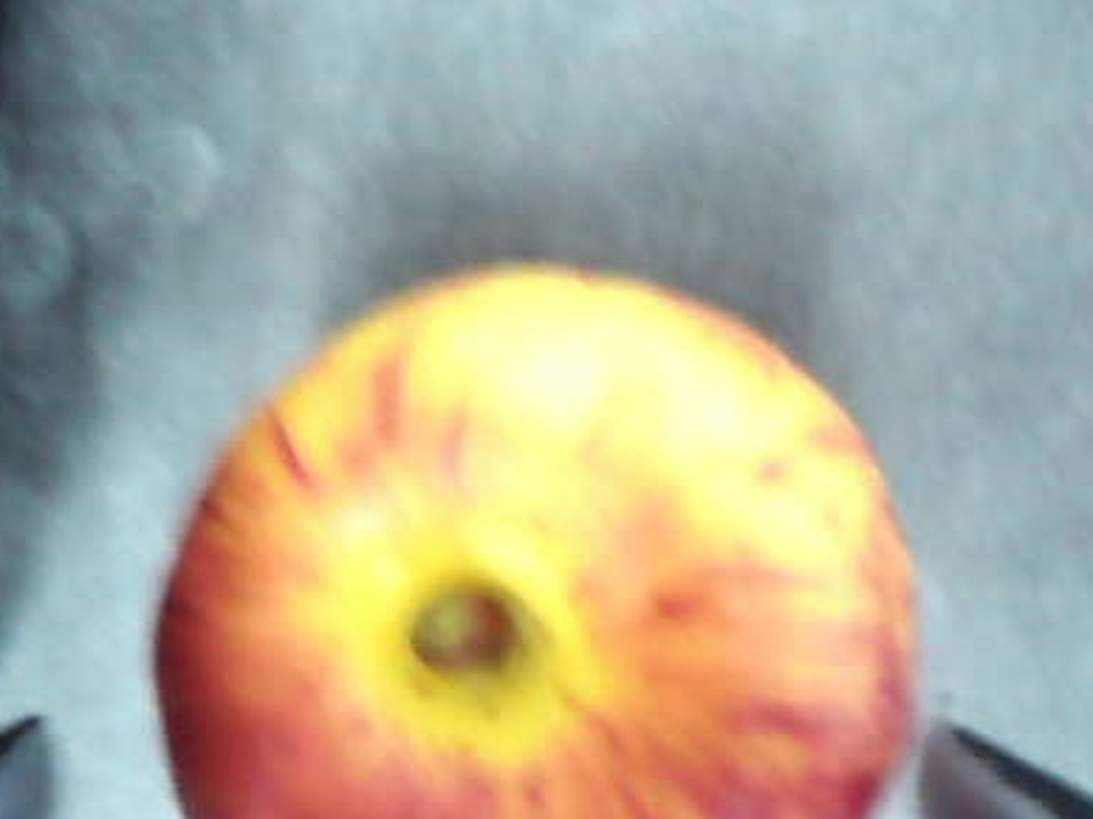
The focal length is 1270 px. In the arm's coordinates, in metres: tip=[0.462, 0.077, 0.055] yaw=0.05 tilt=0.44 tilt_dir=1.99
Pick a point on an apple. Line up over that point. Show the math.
Apple: pixel (535, 642)
Where the gripper would land: (498, 750)
Error right in the picture ≈ 0.008 m
Error up in the picture ≈ 0.014 m
Picture right, in the arm's axes = (cos(yaw), sin(yaw)) = (cos(0.05), sin(0.05)) = (0.999, 0.050)
Picture up, in the arm's axes = (-sin(yaw), cos(yaw)) = (-0.050, 0.999)
Move = error right × picture right + error up × picture up = 0.008 × (0.999, 0.050) + 0.014 × (-0.050, 0.999) = (0.007, 0.014) m
New position = tip + move = (0.462, 0.077) + (0.007, 0.014) = (0.469, 0.091) m
Distance to move = √(0.007² + 0.014²) = 0.016 m
Lined up already (within 0.02 m)? 0.016 < 0.02, so yes
